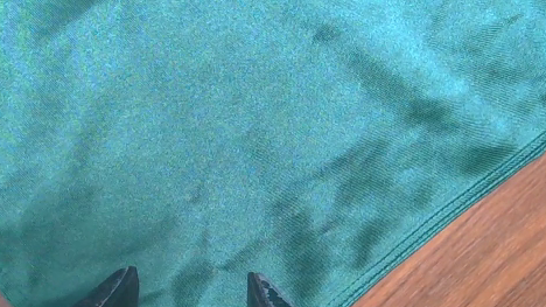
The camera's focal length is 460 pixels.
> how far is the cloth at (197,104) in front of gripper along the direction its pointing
around 0.078 m
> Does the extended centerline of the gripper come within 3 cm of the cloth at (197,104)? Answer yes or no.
yes
